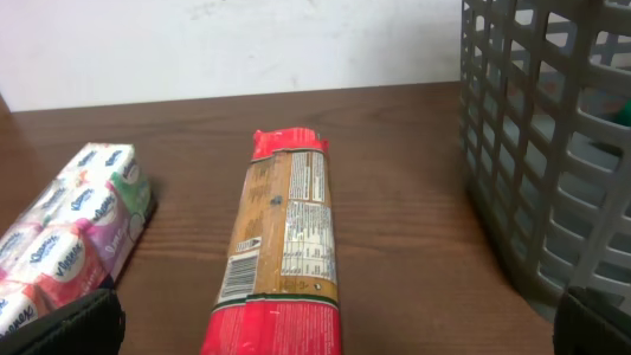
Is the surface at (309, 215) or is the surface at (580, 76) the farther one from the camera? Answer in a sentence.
Of the two, the surface at (309, 215) and the surface at (580, 76), the farther is the surface at (309, 215).

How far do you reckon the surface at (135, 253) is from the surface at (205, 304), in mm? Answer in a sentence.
The surface at (135, 253) and the surface at (205, 304) sit about 98 mm from each other.

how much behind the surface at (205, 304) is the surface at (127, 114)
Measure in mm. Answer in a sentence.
Compared with the surface at (205, 304), the surface at (127, 114) is farther from the lens by 313 mm.

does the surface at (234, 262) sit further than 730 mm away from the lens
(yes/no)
No.

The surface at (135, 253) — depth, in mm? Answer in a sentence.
The distance between the camera and the surface at (135, 253) comes out to 347 mm.

